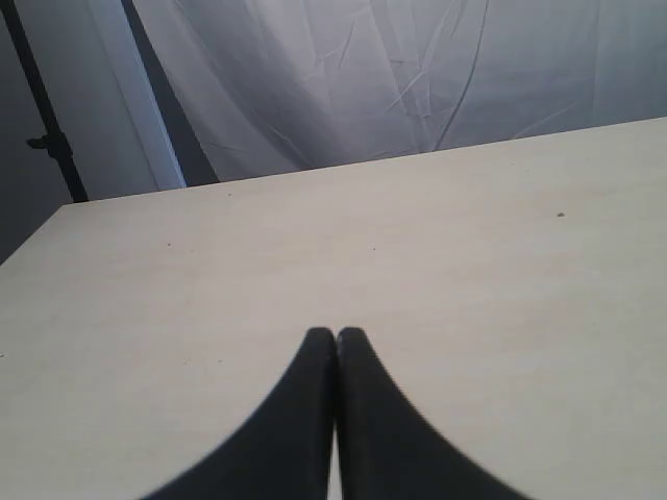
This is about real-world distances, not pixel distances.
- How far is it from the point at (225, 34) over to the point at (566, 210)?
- 570 millimeters.
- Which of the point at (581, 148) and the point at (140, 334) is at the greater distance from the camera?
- The point at (581, 148).
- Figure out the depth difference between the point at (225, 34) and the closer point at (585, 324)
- 433 millimeters.
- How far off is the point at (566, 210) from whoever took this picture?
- 496 millimeters.
